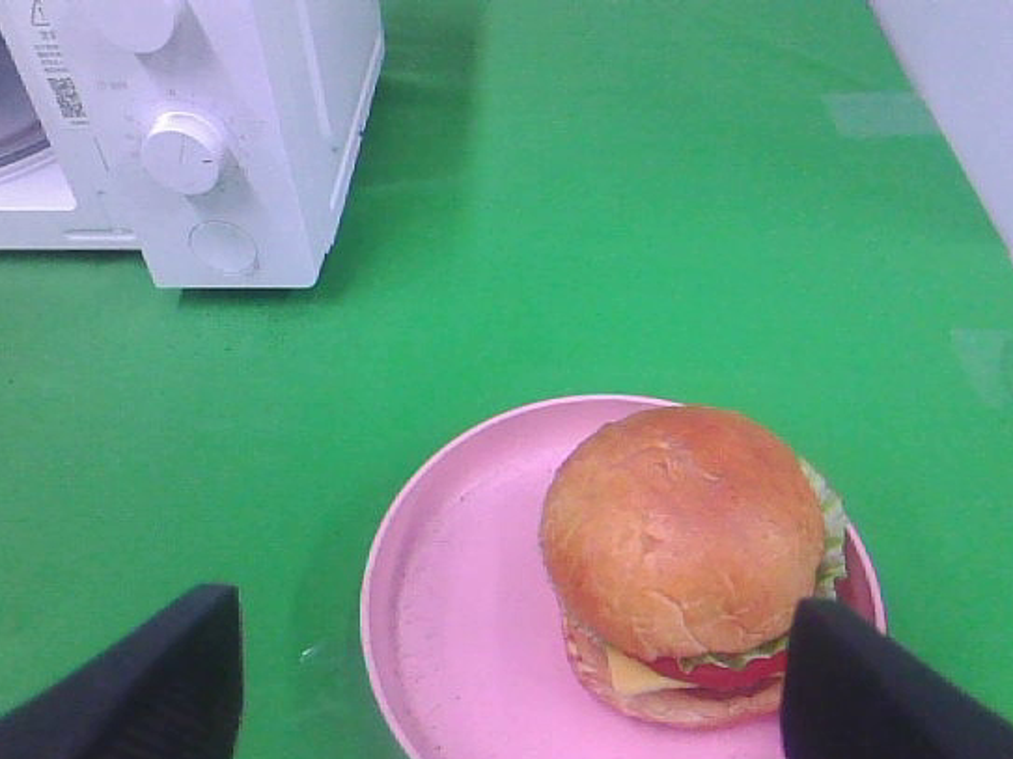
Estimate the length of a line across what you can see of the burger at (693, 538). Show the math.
True span: about 11.9 cm
Opposite edges: (607, 704), (755, 421)
Span in the image = sqrt((755 - 607)^2 + (704 - 421)^2) = 319 px
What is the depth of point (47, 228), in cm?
54.2
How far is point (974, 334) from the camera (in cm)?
50.9
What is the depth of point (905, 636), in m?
0.390
